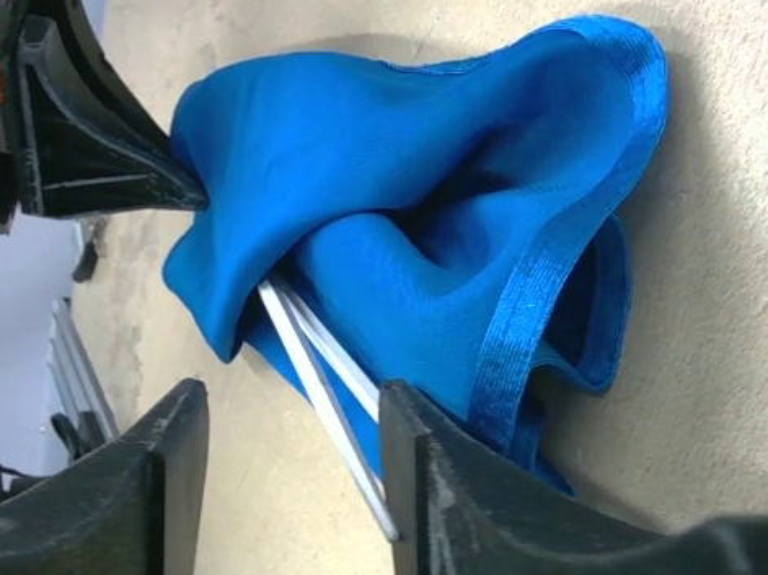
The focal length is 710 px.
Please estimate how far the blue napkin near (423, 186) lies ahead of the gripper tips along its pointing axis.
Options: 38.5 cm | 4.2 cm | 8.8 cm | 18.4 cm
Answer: 4.2 cm
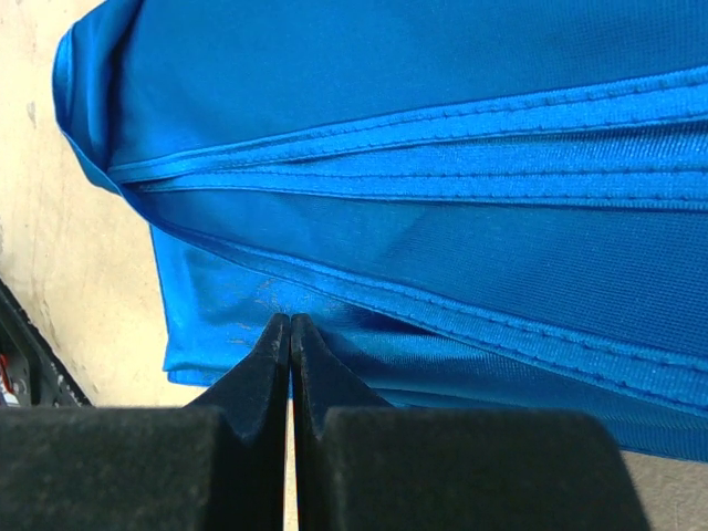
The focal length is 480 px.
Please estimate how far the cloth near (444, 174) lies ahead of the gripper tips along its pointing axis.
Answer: 0.8 cm
